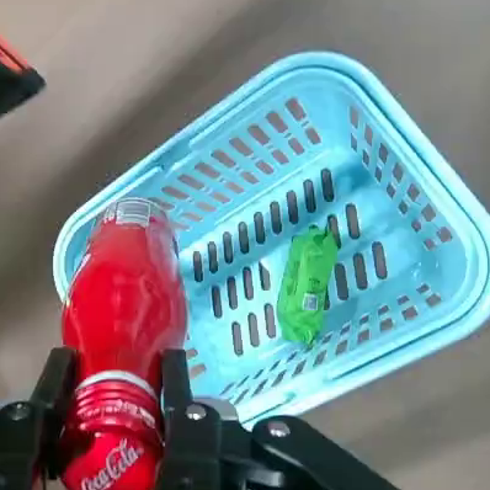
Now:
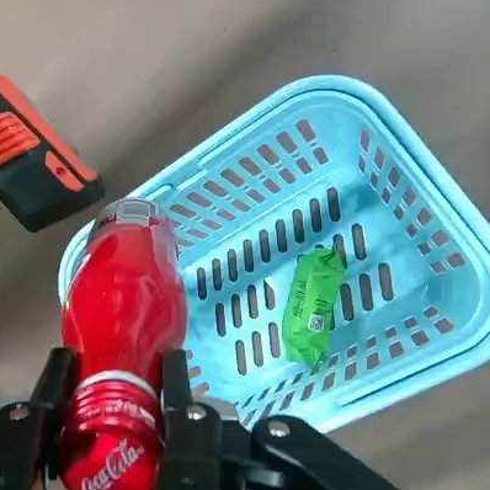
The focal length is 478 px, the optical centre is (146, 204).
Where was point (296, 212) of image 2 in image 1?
[290, 193]
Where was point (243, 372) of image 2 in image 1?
[239, 353]
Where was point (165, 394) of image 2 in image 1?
on the gripper
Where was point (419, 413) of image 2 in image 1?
[413, 389]
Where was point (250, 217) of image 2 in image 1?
[244, 199]
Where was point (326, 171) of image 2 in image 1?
[319, 152]
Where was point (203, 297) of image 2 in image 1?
[199, 280]
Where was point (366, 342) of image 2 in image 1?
[359, 320]
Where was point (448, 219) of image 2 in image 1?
[435, 193]
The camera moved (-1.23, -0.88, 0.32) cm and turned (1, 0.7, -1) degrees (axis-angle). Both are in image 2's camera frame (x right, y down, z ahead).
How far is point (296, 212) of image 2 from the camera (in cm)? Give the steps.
Same point in image 1: (290, 193)
Lens distortion: small
Without the rotation = (290, 193) rotated by (-1, -0.7, 1) degrees = (284, 204)
Parallax in x = 284 - 296 = -12 px
Pixels from centre = 284 - 146 = 138 px
Depth = (focal length * move right - pixels from centre * move ahead) / parallax = (478 * (-1.23) - 138 * 0.32) / (-12) = (-587.94 - 44.16) / (-12) = -632.1 / (-12) = 52.7 cm
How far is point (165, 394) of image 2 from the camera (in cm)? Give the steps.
Same point in image 1: it moves with the camera, so can't triangulate
Estimated depth ~ 11.9 cm
